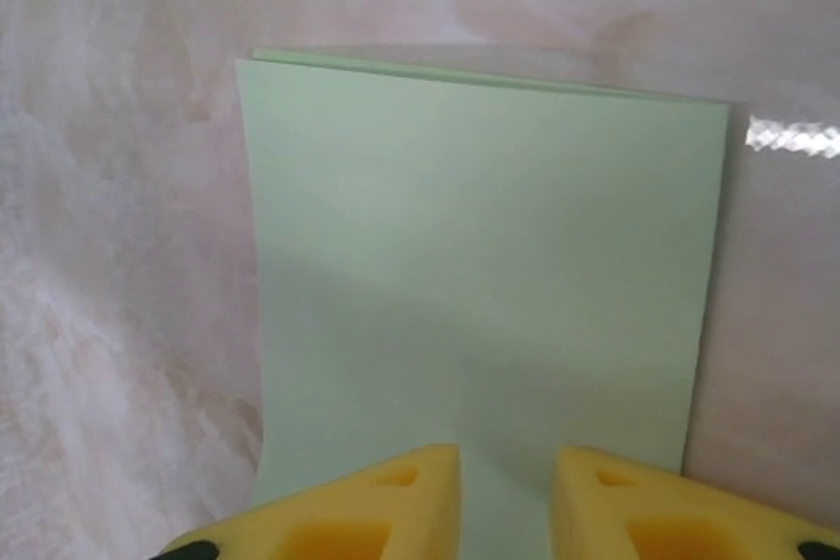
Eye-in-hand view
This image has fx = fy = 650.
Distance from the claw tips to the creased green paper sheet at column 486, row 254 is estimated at 0.03 metres.
